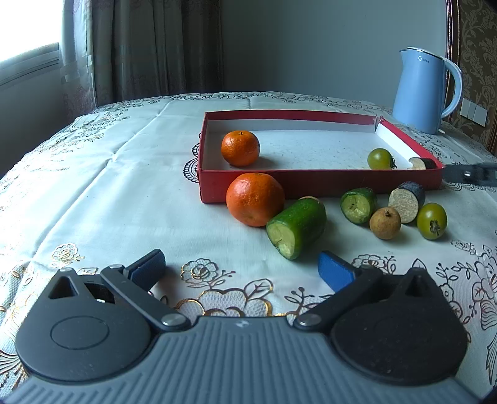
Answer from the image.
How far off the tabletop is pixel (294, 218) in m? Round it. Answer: 0.03 metres
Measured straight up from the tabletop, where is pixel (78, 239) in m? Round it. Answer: 0.00 metres
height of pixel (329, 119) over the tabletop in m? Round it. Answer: 0.02 metres
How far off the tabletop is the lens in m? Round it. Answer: 0.13 metres
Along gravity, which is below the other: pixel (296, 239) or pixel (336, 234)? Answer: pixel (336, 234)
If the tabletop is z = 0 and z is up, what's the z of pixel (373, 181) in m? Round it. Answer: 0.02 metres
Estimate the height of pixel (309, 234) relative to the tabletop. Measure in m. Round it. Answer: 0.02 metres
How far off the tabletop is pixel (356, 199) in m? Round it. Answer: 0.02 metres
